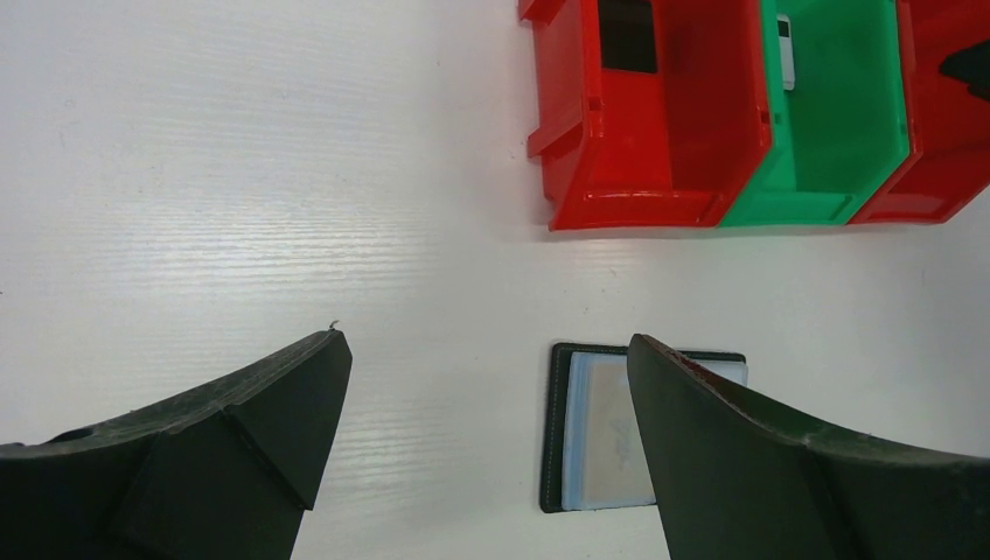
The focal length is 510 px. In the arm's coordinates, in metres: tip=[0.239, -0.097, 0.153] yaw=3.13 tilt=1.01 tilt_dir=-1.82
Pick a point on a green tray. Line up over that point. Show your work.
Green tray: at (839, 117)
Going straight down, the gripper lands at: (408, 333)
Gap right in the image ~ 0.305 m
Gap up in the image ~ 0.157 m
Image right, in the arm's axes = (cos(yaw), sin(yaw)) = (cos(3.13), sin(3.13)) = (-1.000, 0.012)
Image up, in the arm's axes = (-sin(yaw), cos(yaw)) = (-0.012, -1.000)
Move = gap right * image right + gap up * image up = 0.305 * (-1.000, 0.012) + 0.157 * (-0.012, -1.000) = (-0.307, -0.153) m
Goal = tip + move = (0.239, -0.097) + (-0.307, -0.153) = (-0.068, -0.250) m
Length of the move = sqrt((-0.307)**2 + (-0.153)**2) = 0.343 m
Lined up already (within 0.02 m)? 0.343 >= 0.02, so no
